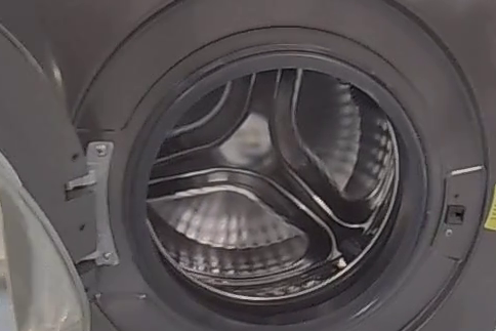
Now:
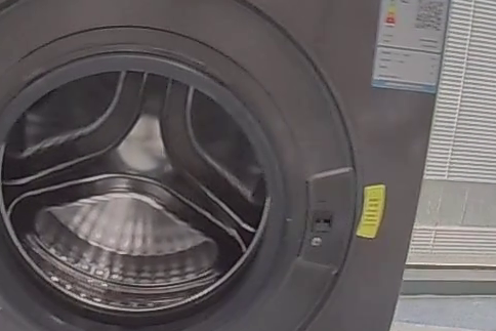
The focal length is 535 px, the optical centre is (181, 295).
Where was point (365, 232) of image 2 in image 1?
[491, 224]
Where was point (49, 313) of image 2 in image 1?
[191, 301]
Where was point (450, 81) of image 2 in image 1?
hidden
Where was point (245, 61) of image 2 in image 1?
[403, 66]
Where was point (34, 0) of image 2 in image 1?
out of view
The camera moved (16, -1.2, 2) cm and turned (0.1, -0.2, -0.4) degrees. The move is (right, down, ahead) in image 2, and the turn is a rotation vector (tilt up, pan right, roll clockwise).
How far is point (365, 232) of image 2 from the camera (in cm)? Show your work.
Same point in image 1: (491, 224)
Lens distortion: too large to triangulate
Estimated depth ≈ 51.6 cm
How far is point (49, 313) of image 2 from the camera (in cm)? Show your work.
Same point in image 1: (191, 301)
Lens distortion: small
Without the rotation = (191, 301) rotated by (-0.1, 0.2, 0.4) degrees = (193, 302)
Disparity in x = 193 − 49 = 144 px
Pixels from centre = 193 − 181 = 12 px
Depth = (focal length × move right − pixels from centre × move ahead) / disparity = (535 × 16 − 12 × 2) / 144 = (8560 − 24) / 144 = 8536 / 144 = 59.3 cm
